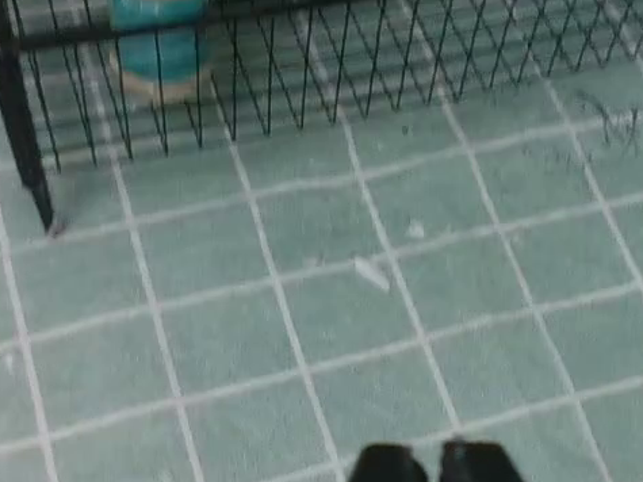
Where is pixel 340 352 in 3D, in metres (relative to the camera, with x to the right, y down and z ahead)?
(0.007, 0.043, 0.466)

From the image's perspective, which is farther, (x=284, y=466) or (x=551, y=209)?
(x=551, y=209)

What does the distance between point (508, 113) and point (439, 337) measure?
0.115 m

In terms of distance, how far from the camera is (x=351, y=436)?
17.66 inches

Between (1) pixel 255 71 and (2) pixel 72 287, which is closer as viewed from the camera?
(2) pixel 72 287

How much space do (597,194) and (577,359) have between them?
3.08 inches

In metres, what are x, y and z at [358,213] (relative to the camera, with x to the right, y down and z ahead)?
(0.015, -0.011, 0.498)

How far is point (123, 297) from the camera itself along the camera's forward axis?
0.472 metres

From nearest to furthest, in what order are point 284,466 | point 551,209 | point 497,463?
point 497,463, point 284,466, point 551,209

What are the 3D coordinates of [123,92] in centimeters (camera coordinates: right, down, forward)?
(-8.2, -6.2, 51.9)

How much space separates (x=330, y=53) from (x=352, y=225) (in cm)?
8.9

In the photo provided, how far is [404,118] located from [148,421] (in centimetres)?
17.1

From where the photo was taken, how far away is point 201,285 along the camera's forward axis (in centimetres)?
47.7

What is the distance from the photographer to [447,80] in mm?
535

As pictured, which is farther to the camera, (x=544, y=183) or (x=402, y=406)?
(x=544, y=183)

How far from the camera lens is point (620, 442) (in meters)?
0.453

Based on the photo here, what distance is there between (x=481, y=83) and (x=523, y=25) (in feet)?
0.133

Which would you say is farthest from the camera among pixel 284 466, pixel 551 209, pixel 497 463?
pixel 551 209

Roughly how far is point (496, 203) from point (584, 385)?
0.086 meters

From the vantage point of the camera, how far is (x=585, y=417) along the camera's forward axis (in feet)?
1.500

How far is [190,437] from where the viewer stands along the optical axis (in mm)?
445

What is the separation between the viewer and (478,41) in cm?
54.8

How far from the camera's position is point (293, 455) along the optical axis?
1.457ft
